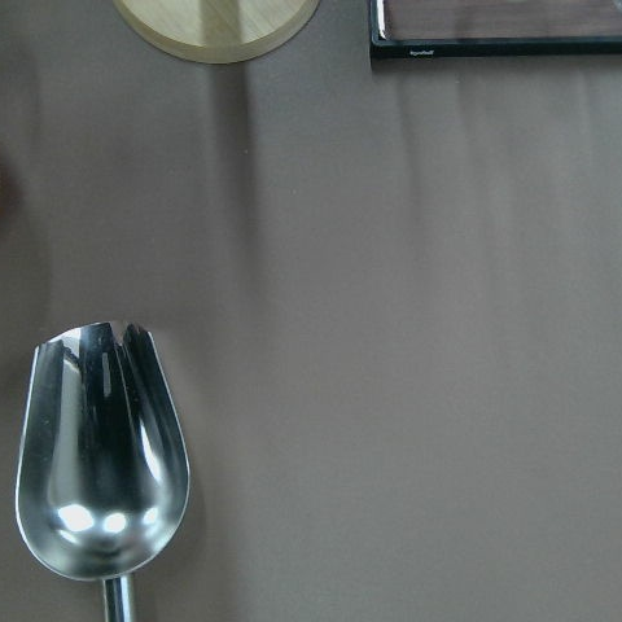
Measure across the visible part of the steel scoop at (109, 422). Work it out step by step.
True size ~ 14.1 cm
Opposite edges: (92, 579), (120, 329)
Size in the image = sqrt((120 - 92)**2 + (579 - 329)**2) = 252 px
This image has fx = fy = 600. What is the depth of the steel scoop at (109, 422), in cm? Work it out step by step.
Depth = focal length * true size / size in the image = 600 * 14.1 / 252 = 33.6 cm
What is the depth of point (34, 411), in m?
0.35
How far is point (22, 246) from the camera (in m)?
0.38
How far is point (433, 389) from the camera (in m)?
0.39
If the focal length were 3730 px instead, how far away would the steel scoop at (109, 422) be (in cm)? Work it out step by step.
Depth = focal length * true size / size in the image = 3730 * 14.1 / 252 = 208.7 cm
